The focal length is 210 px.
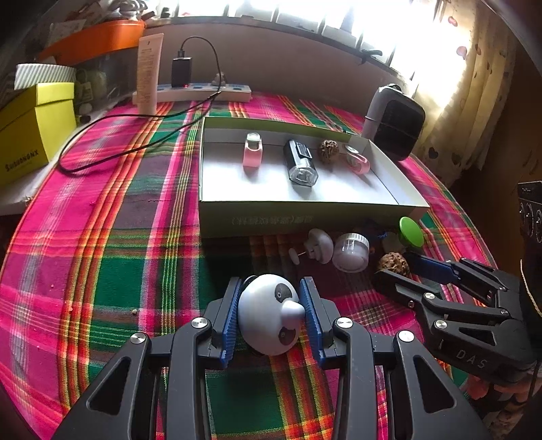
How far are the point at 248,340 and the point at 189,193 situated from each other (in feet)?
0.427

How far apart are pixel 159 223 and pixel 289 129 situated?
0.187 metres

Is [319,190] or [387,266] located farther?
[319,190]

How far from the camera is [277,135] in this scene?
0.791 feet

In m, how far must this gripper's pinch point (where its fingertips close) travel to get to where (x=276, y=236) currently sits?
0.042

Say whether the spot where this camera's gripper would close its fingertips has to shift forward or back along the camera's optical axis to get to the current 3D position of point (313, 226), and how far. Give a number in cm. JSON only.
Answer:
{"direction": "forward", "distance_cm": 2.9}

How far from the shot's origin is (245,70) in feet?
1.487

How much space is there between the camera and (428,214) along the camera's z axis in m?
0.249

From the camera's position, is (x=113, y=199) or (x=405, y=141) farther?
(x=405, y=141)

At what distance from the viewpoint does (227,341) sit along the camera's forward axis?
73 mm

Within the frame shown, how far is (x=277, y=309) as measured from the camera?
0.098m

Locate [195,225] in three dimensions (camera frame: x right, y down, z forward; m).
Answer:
(-0.057, -0.004, 0.151)

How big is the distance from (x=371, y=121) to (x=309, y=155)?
194 millimetres

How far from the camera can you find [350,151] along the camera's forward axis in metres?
0.252

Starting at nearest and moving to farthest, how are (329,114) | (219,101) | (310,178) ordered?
(310,178), (219,101), (329,114)

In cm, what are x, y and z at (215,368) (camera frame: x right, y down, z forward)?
(-2.1, 5.3, 6.5)

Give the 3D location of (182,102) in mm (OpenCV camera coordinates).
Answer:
(-172, -248, 325)

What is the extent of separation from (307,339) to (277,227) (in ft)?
0.263

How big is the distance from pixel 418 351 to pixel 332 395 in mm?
68

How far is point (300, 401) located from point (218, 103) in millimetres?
441

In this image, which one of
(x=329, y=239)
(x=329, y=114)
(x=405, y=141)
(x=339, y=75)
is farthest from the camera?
(x=339, y=75)

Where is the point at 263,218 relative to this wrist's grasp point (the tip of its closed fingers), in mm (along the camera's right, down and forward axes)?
(-5, -42, 9)

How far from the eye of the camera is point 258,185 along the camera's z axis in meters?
0.193

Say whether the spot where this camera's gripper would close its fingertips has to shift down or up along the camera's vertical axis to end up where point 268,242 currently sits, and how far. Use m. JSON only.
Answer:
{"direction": "up", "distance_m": 0.026}

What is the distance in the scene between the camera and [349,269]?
14.2 cm

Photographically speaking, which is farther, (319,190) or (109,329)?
(319,190)

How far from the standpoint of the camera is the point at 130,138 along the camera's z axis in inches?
8.33
